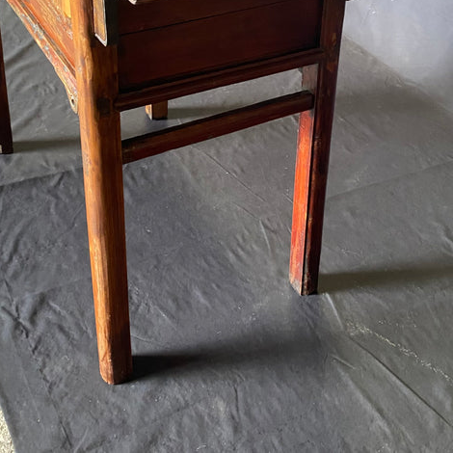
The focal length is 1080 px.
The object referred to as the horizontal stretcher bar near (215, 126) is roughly 0.37 metres long.
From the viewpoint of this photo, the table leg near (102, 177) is 1.88 metres away.
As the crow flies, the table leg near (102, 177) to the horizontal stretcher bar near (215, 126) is 0.24 metres.
